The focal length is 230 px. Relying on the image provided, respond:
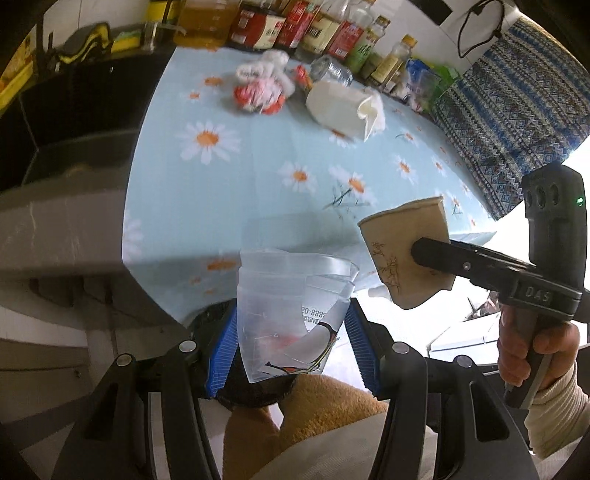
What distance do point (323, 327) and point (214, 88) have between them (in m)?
0.31

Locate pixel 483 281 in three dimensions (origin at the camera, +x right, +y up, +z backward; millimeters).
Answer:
(111, -21, -100)

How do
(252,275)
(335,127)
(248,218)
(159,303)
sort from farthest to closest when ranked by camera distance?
(335,127) > (159,303) > (248,218) > (252,275)

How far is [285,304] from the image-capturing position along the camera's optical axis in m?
0.10

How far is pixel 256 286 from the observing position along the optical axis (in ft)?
0.32

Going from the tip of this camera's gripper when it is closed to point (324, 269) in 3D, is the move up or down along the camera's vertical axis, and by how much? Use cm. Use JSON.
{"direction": "up", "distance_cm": 2.5}

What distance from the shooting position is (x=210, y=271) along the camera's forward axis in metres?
0.20

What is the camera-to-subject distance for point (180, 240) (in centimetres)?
15.2

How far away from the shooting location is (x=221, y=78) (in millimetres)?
251

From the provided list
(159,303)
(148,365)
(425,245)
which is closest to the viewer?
(148,365)

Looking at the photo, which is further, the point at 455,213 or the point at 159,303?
the point at 455,213

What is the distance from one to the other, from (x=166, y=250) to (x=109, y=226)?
56 mm

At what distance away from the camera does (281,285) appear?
9.5 cm

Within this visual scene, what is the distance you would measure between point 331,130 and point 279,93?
0.09 meters

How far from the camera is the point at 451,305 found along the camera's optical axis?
158.3 cm

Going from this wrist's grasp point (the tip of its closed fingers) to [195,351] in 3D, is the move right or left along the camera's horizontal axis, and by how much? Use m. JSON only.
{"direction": "left", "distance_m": 0.036}

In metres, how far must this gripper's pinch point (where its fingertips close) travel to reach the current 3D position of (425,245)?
0.09

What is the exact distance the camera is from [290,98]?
0.936ft

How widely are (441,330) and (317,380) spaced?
1527mm

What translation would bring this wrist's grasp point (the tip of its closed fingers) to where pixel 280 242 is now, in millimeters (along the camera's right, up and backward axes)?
(-12, 39, -55)

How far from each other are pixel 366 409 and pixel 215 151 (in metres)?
0.40

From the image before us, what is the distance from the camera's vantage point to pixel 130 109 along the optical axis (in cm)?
30.9

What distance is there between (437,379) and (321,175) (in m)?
0.22

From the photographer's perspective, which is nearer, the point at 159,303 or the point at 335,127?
the point at 159,303

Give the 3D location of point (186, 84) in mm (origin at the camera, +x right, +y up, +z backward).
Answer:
(-146, 216, -221)

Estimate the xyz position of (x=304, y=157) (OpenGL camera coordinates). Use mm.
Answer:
(10, 98, -239)

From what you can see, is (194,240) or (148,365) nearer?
(148,365)
